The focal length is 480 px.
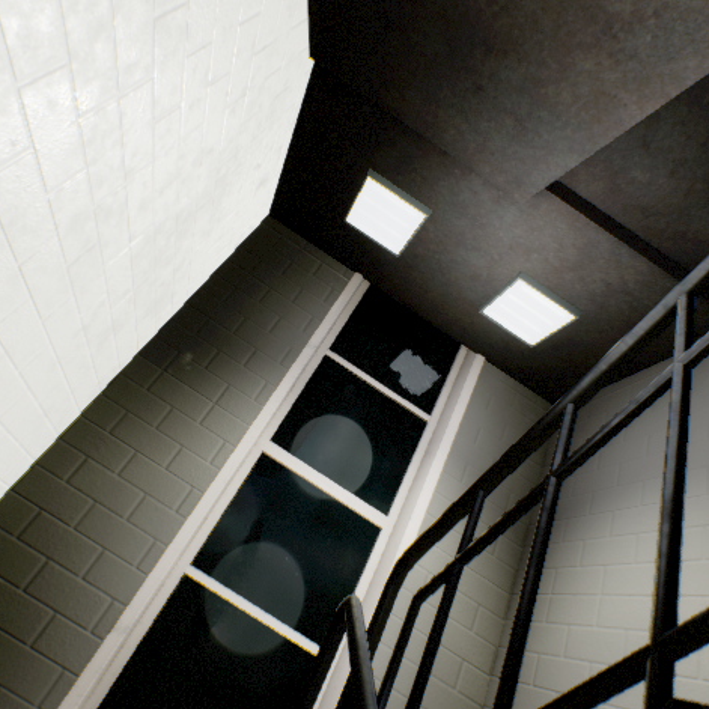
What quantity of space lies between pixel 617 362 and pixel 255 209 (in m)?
3.04

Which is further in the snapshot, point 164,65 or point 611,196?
point 611,196

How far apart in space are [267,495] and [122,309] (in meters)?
1.54

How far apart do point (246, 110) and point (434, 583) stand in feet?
7.42

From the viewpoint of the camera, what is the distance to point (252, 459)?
3.32 meters

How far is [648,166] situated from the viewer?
2594 mm

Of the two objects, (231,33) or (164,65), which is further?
(231,33)

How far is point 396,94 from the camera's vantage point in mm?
2505

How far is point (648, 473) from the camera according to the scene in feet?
9.51

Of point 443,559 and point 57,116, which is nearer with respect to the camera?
point 57,116

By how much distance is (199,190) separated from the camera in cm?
247

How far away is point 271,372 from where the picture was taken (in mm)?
3453

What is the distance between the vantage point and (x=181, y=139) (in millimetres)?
1984

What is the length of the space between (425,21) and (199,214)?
1511 millimetres

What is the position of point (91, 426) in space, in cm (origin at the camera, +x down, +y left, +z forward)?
(42, 158, 292)

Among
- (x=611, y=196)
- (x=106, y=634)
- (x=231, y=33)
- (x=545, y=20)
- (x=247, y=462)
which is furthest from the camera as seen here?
(x=247, y=462)

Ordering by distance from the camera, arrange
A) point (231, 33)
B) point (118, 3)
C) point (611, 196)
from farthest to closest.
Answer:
point (611, 196)
point (231, 33)
point (118, 3)

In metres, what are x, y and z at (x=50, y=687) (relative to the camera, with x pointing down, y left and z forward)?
(1.59, 1.46, 2.42)

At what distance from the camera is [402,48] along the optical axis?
214 centimetres

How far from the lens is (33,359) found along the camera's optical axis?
2.03 m

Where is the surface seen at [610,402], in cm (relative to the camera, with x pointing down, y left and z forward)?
(34, -190, 361)

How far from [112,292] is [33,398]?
60cm

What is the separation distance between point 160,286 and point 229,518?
1525 mm
